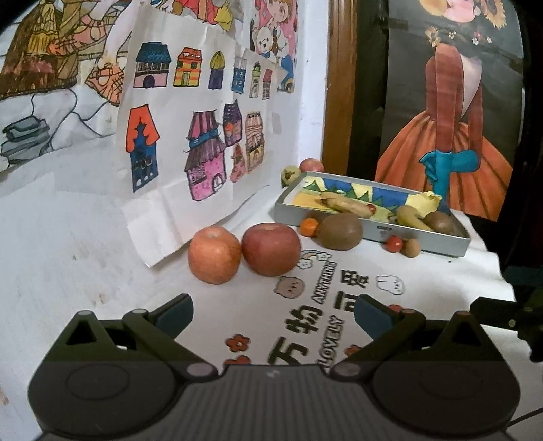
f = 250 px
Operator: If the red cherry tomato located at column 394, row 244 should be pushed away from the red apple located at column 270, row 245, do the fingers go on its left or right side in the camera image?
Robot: left
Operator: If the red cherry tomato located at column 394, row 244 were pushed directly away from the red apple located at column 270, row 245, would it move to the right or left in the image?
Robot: right
